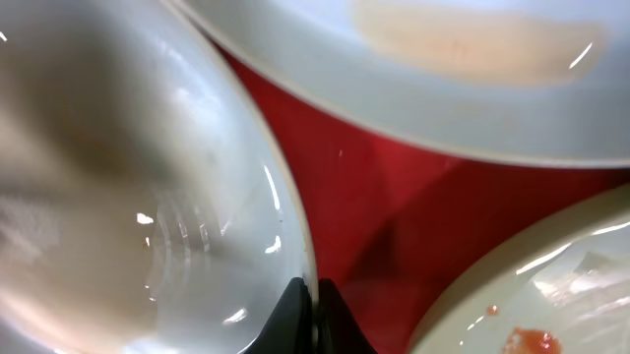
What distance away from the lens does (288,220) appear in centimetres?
8.3

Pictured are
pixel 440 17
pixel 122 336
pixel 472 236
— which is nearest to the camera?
pixel 440 17

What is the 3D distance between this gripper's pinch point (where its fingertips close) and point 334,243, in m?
0.02

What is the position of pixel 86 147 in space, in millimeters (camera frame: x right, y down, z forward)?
(-63, -8, 89)

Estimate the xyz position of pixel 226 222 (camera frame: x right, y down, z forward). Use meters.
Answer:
(-0.023, 0.013, 0.087)

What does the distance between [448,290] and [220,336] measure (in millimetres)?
72

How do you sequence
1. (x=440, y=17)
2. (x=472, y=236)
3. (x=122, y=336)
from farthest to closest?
(x=122, y=336) > (x=472, y=236) > (x=440, y=17)

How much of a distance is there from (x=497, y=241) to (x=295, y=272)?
0.181 ft

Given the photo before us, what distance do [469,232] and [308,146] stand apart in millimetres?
49

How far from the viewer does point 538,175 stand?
0.251 ft

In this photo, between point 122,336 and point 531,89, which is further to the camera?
point 122,336

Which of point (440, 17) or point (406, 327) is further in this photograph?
point (406, 327)

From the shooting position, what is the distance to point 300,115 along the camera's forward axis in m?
0.08

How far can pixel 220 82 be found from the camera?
0.07 metres

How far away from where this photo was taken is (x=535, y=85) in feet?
0.22

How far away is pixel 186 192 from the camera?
3.44 inches

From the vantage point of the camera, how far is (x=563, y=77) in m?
0.07

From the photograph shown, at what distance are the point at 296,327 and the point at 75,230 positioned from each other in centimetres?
8.0

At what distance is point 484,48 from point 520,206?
4.1cm

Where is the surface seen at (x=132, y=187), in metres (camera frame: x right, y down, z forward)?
(-0.052, 0.003, 0.091)

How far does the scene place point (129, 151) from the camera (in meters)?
0.09

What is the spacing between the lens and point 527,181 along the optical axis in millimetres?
78

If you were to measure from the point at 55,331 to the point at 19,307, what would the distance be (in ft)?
0.05

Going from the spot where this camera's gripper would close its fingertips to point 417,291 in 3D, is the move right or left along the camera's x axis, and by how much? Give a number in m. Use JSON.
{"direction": "right", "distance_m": 0.032}

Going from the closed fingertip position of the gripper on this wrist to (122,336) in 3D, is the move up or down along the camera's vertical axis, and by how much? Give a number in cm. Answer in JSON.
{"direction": "down", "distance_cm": 2.1}

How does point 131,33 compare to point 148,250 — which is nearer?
point 131,33

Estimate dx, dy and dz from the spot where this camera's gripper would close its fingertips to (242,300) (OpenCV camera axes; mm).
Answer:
(-20, 2, 0)
